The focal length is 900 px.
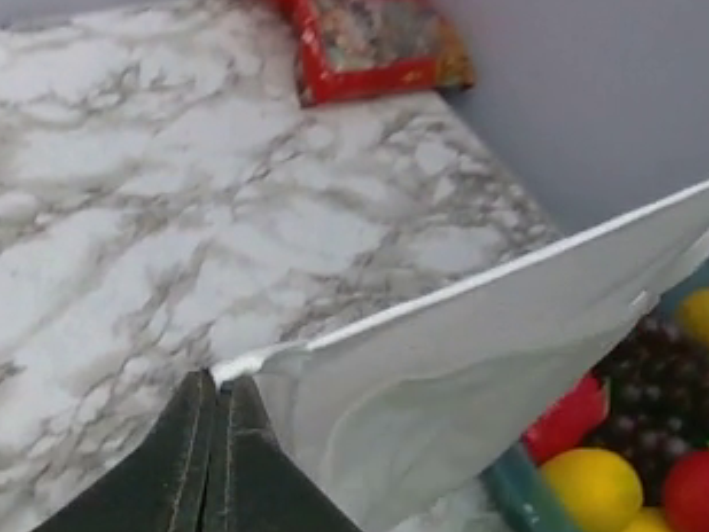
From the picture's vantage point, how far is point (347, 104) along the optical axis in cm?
92.9

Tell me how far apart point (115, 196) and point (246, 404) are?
641mm

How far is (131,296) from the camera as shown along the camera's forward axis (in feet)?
2.238

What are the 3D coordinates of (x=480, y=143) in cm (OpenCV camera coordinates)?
(13.2, -13.0, 97.8)

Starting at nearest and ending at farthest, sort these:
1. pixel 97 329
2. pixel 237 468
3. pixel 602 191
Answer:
1. pixel 237 468
2. pixel 97 329
3. pixel 602 191

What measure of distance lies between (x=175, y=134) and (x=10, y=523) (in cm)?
38.8

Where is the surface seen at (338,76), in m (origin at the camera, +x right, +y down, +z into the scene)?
(-0.017, -0.185, 0.888)

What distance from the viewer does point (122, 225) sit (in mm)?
719

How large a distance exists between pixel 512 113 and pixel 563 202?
0.112 m

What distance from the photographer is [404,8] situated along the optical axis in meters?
0.973

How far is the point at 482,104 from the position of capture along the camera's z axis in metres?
1.026

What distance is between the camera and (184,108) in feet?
2.718

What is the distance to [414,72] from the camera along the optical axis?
3.131 feet

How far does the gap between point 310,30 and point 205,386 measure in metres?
0.789

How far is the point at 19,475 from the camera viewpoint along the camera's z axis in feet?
1.852

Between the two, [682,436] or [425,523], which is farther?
[682,436]

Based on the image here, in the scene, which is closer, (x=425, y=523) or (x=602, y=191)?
(x=425, y=523)

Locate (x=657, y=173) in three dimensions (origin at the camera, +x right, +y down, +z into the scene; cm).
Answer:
(29.2, -9.0, 91.0)

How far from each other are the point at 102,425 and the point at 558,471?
32.2 cm

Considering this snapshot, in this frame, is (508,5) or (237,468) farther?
(508,5)

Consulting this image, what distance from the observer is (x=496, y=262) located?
87.7 centimetres

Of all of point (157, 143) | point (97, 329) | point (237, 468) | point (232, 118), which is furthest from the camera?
point (232, 118)

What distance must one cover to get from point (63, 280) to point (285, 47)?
39.7 cm
